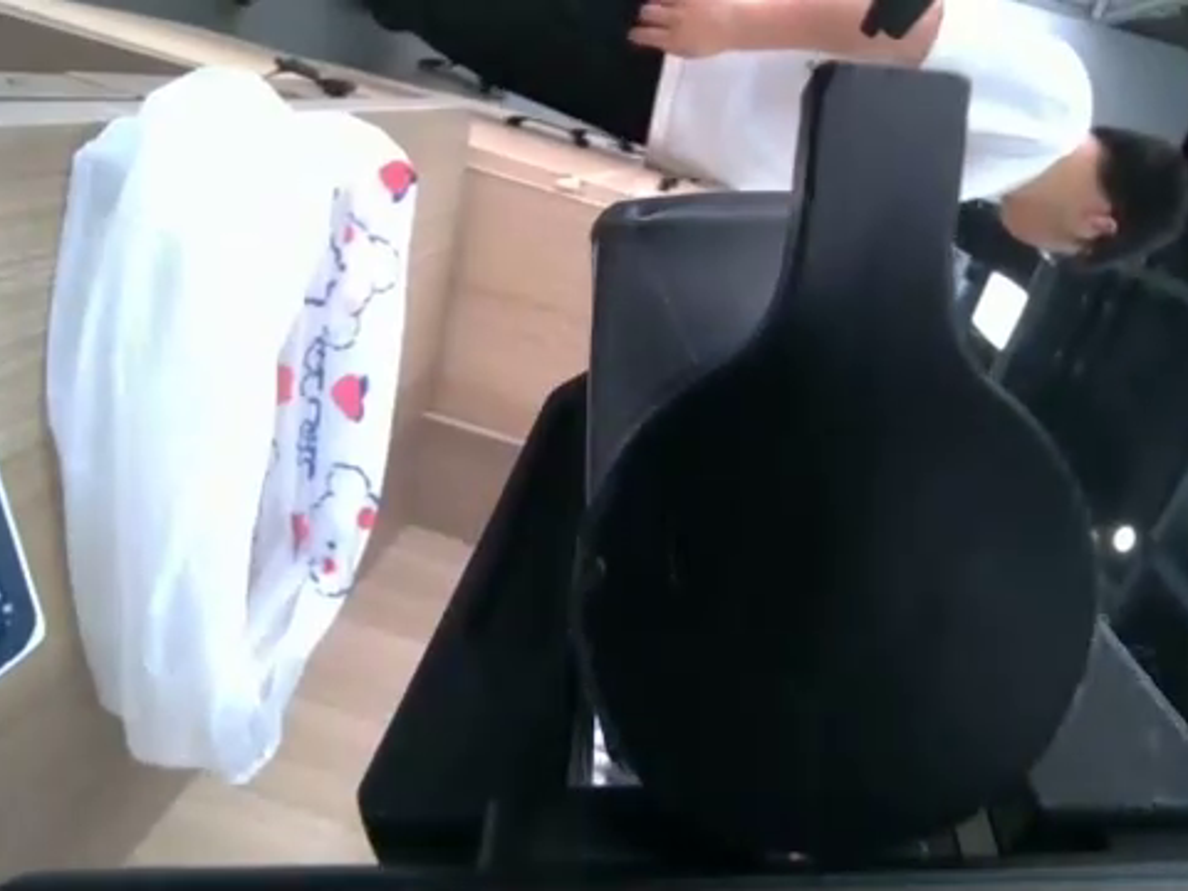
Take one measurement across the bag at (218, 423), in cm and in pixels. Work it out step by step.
Actual size: about 18.0 cm
Opposite edges: (48, 399), (386, 448)
Apparent size = sqrt((386 - 48)^2 + (448 - 399)^2) = 342 px
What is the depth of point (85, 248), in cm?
33.8
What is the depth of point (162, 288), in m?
0.342
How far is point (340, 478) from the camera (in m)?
0.500
